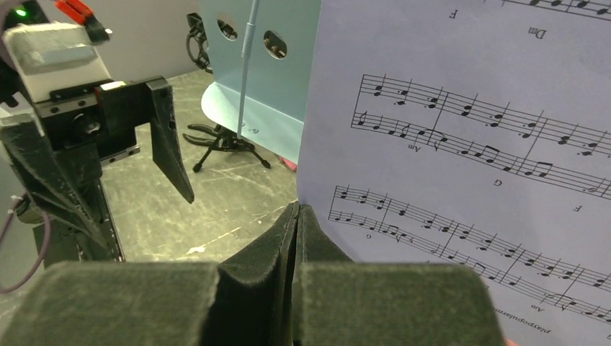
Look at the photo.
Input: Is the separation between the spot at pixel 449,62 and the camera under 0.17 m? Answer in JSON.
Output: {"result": true}
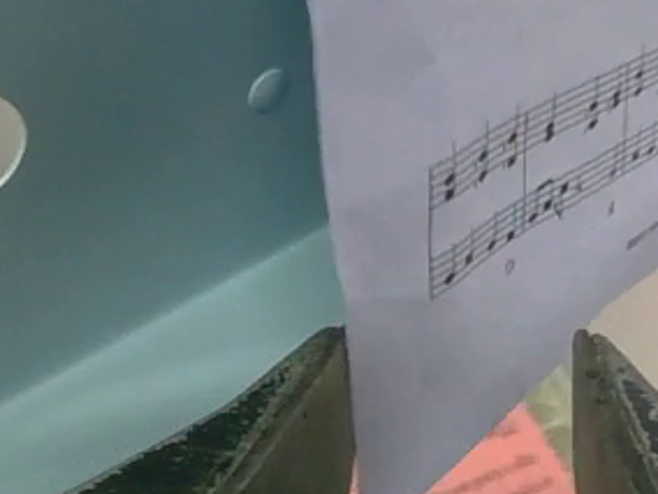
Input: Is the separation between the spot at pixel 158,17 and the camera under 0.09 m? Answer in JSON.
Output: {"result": false}
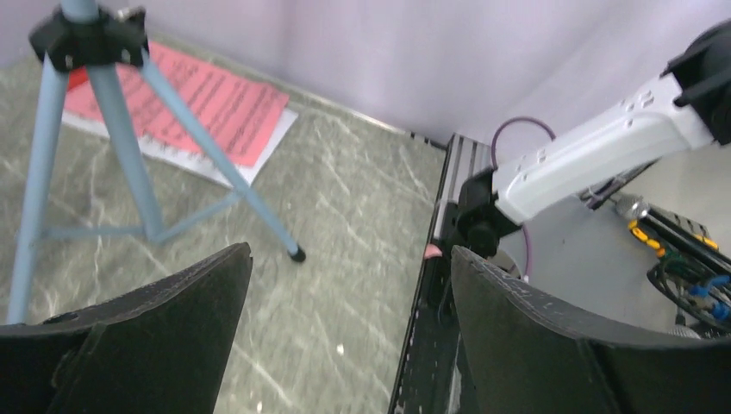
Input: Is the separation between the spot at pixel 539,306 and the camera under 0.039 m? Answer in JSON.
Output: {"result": false}
